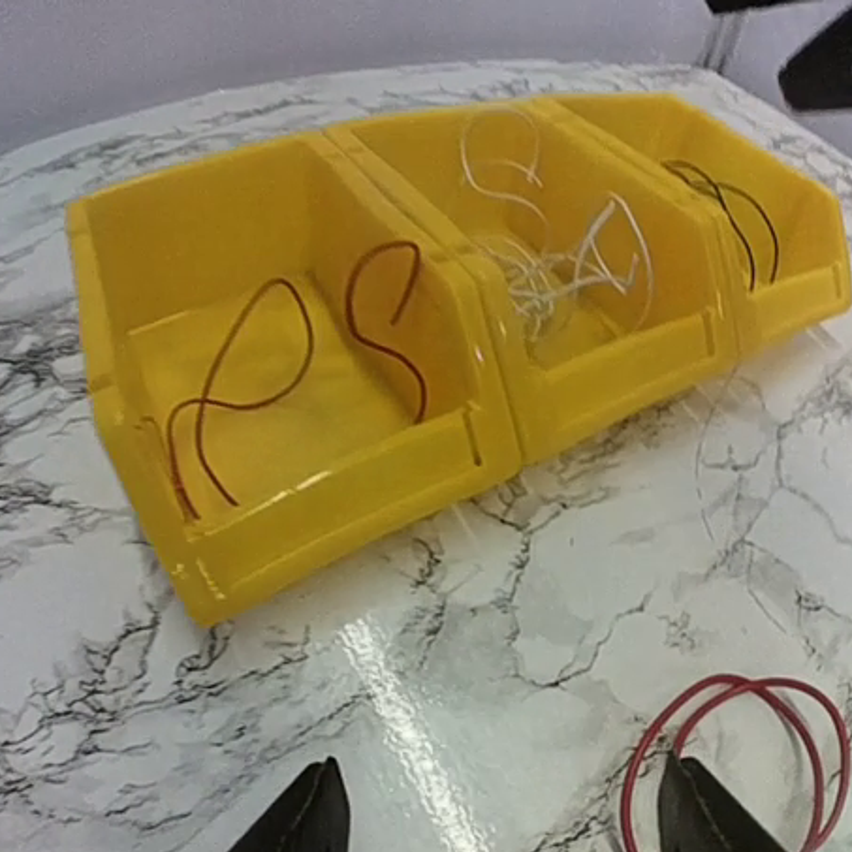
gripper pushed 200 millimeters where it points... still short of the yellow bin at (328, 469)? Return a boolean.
false
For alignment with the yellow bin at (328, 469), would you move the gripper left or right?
left
